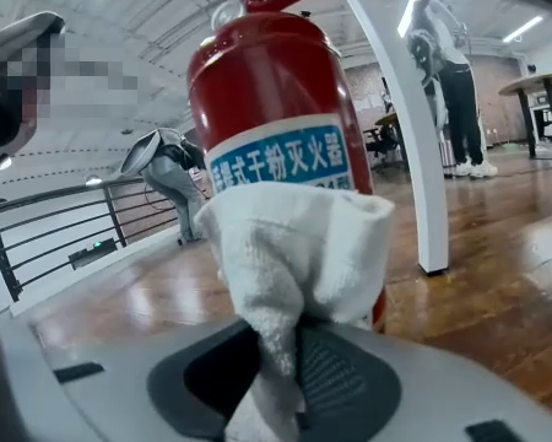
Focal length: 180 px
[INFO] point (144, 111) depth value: 3.61 m.
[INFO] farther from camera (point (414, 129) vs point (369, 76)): Point (369, 76).
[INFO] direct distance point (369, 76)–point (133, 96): 5.05 m.
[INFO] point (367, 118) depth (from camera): 3.55 m.
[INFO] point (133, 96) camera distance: 2.74 m.
